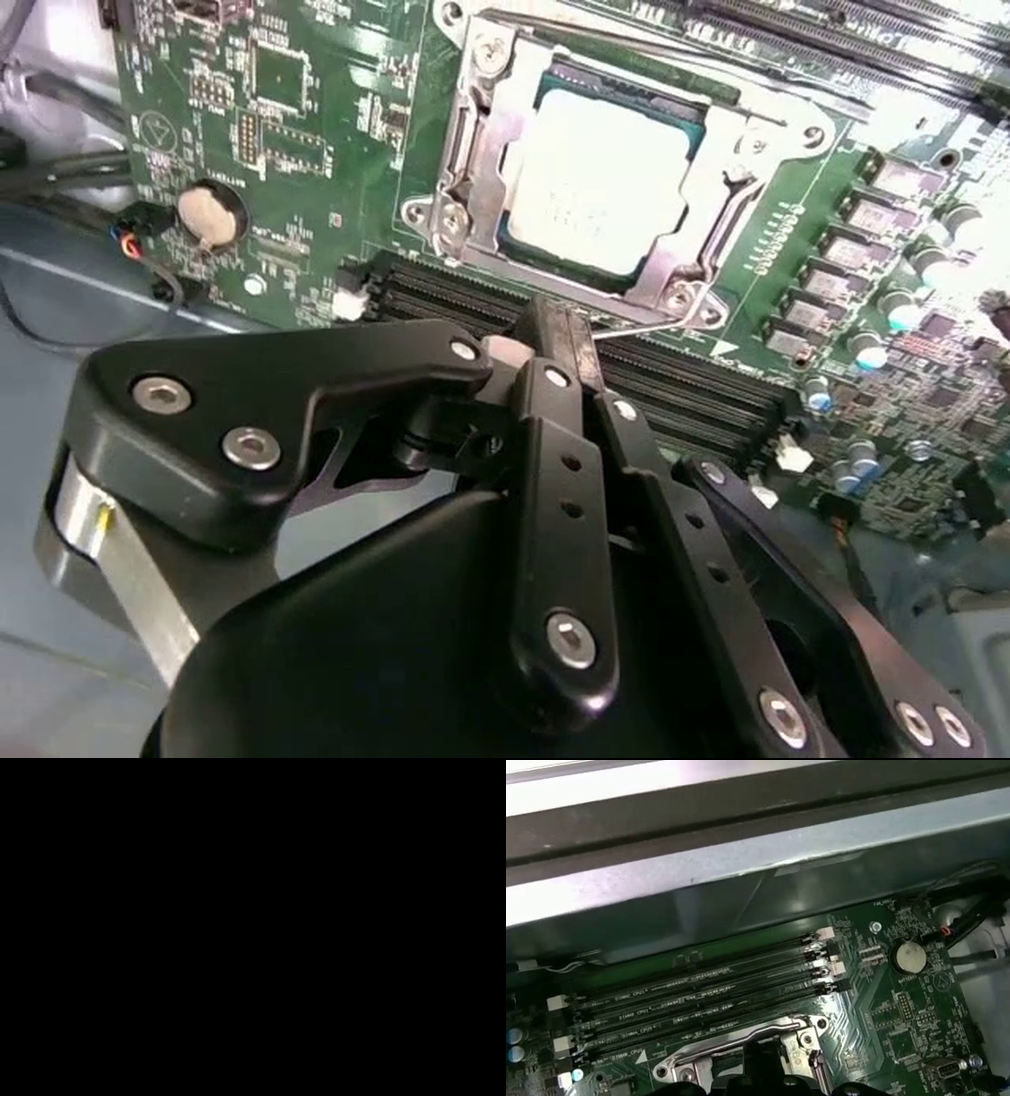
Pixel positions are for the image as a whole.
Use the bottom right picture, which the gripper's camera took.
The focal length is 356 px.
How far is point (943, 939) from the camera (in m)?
0.236
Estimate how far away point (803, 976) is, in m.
0.211
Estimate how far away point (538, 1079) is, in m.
0.185
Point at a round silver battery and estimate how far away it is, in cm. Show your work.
Pixel: (908, 957)
Edge pixels: (910, 941), (910, 974)
Span in pixels = 974 − 941 = 33 px
Physical span ≈ 2.0 cm
Distance from the camera = focal length × physical span ÷ span in pixels = 356 × 2.0 ÷ 33 = 21.6 cm
